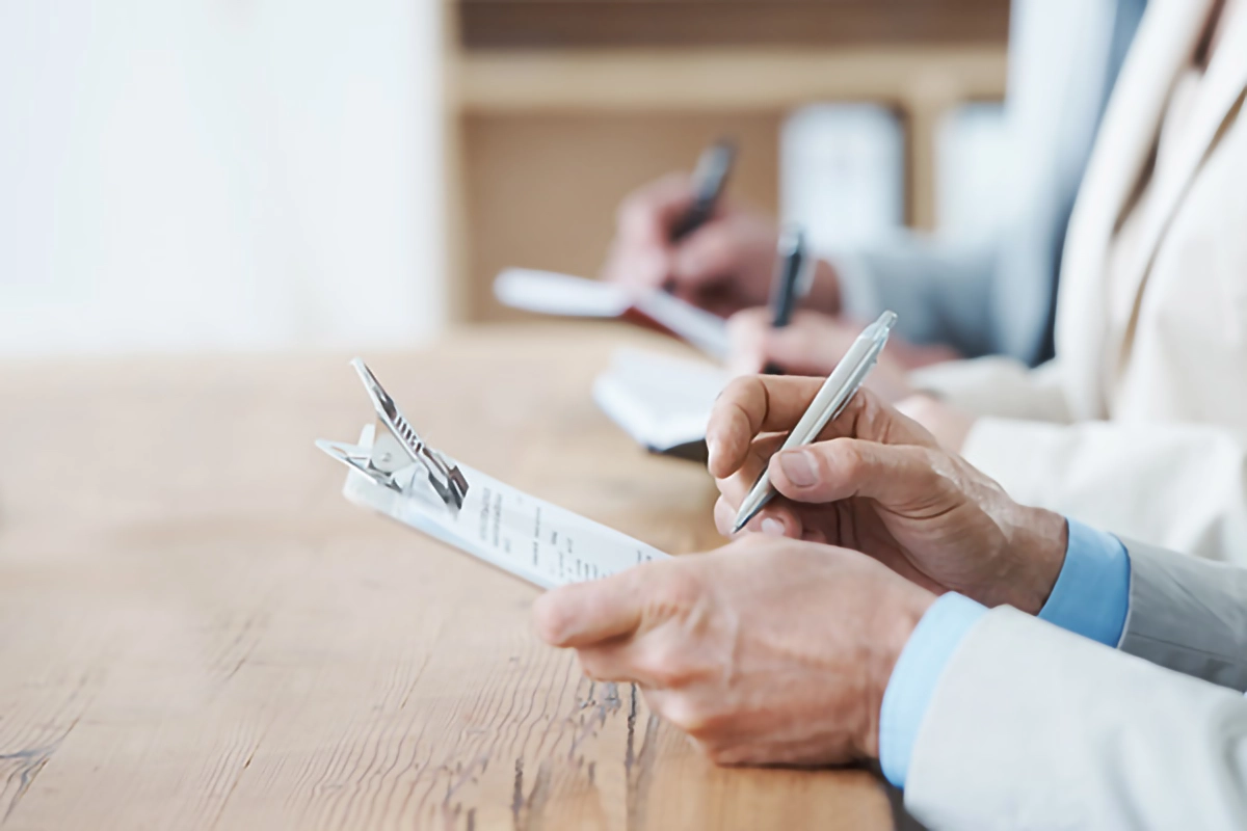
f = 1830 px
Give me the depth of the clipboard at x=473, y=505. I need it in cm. 92.5 centimeters
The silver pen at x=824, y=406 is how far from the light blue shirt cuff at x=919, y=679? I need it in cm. 16.7 centimeters
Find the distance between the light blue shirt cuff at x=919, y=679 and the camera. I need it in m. 0.854 meters
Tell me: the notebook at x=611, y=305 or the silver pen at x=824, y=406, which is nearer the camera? The silver pen
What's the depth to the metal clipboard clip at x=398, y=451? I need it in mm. 926 millimeters
